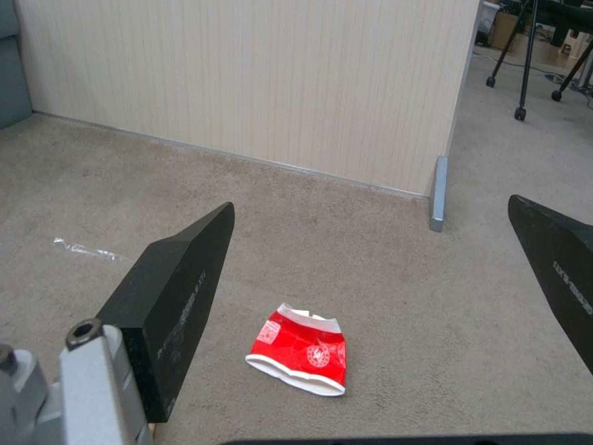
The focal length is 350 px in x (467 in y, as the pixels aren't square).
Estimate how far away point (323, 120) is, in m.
0.989
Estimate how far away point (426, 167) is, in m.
1.017
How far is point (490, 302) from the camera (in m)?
0.771
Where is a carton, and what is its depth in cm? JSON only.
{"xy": [301, 350], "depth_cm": 58.5}
